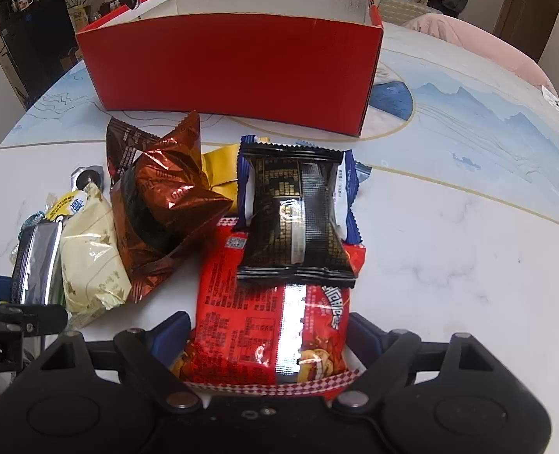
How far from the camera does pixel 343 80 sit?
0.663ft

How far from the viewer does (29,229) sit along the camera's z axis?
0.15 meters

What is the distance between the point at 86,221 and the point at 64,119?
0.857 feet

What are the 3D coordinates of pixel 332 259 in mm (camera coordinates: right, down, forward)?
(25, 15, 137)

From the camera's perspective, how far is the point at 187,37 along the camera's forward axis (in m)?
0.19

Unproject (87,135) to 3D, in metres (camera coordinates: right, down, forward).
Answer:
(-0.209, -0.105, 0.257)

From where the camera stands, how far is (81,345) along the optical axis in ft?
0.23

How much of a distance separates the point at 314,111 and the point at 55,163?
27.0 centimetres

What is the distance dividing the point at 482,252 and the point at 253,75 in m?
0.23

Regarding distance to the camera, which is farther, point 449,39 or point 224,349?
point 449,39

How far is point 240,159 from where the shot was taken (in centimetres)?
16.7

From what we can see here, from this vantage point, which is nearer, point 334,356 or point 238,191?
point 334,356

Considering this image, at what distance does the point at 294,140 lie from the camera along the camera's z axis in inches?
9.70

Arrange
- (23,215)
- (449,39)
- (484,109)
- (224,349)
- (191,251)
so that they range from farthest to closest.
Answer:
(449,39) → (484,109) → (23,215) → (191,251) → (224,349)

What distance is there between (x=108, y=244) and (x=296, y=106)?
0.608 feet

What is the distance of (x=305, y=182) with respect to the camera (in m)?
0.14

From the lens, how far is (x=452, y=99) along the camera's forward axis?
0.32 metres

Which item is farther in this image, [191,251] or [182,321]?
[191,251]

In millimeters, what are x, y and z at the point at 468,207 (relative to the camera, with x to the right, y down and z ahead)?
(167, -20, 216)

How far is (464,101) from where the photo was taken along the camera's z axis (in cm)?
31.9

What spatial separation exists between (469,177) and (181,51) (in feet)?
0.93

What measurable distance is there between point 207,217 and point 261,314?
2.14 inches

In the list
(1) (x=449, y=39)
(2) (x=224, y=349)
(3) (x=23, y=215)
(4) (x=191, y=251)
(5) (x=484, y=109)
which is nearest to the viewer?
(2) (x=224, y=349)
